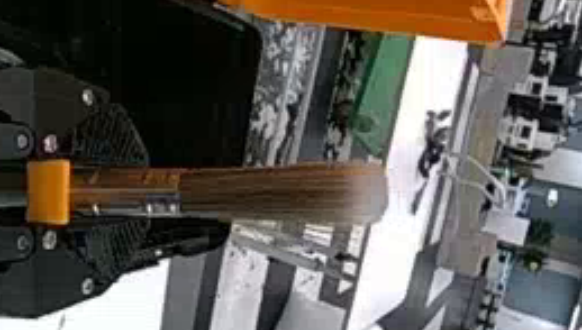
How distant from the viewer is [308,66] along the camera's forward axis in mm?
2255

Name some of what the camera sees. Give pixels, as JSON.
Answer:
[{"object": "brush", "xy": [273, 194]}]

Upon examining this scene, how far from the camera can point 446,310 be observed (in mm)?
8358

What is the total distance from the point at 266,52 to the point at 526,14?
6.020 m

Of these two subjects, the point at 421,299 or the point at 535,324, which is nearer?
the point at 421,299

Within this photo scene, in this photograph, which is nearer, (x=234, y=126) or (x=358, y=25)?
(x=358, y=25)

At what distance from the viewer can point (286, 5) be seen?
1.195ft

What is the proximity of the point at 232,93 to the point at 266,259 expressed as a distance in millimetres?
2027

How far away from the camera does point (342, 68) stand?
8.672ft

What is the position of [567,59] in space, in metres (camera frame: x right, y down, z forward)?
(4.910, -1.873, 8.624)

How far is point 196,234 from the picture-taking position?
0.376 meters

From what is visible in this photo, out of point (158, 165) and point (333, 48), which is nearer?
point (158, 165)

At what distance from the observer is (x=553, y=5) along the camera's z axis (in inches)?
293.89

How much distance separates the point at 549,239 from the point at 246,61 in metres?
13.219

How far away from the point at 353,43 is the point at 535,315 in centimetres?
1136.0

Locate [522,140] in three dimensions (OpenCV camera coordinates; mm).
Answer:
(4001, -422, 8358)

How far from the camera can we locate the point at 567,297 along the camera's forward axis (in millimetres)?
11360

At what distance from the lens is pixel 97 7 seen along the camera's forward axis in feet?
1.037
